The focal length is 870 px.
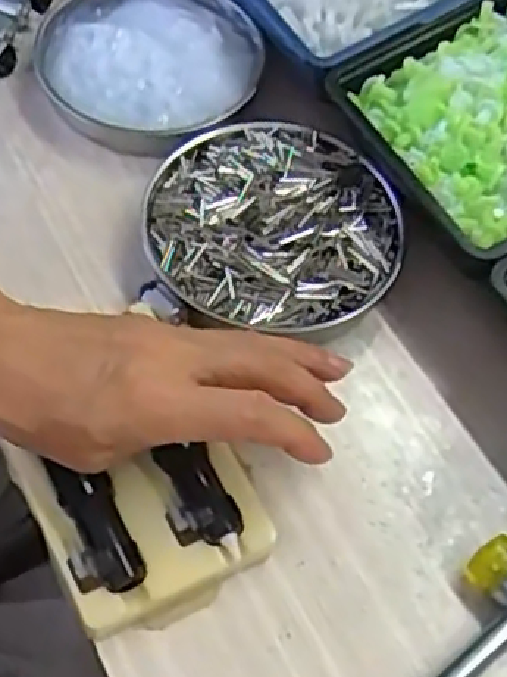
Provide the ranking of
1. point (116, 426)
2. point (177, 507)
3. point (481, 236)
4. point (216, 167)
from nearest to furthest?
point (116, 426) < point (177, 507) < point (481, 236) < point (216, 167)

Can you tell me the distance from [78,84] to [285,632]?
1.098 ft

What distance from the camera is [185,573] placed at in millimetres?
365

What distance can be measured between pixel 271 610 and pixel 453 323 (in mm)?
189

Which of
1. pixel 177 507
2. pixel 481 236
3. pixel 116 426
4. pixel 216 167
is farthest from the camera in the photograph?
pixel 216 167

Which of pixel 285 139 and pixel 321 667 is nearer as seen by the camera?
pixel 321 667

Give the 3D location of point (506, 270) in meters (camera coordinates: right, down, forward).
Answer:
(0.119, -0.032, 0.418)

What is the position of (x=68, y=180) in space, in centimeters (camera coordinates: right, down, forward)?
(-10.6, -9.0, 50.6)

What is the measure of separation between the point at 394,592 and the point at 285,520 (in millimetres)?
59

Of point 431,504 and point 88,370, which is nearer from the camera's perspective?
point 88,370

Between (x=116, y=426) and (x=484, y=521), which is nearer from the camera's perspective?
(x=116, y=426)

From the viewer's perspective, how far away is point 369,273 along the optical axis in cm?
45.0

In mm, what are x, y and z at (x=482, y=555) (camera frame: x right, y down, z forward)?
(101, 96, 381)

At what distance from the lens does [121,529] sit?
0.370m

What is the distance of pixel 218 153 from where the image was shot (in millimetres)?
492

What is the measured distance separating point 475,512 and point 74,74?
1.112ft

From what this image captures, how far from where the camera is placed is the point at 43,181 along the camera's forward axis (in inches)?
19.79

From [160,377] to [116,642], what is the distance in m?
0.117

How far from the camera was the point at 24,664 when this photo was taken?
44.3 centimetres

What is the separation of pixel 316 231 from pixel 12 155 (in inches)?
7.32

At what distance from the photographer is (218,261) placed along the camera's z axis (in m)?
0.453

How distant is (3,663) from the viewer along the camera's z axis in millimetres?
445

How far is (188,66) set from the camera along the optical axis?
52.9 cm
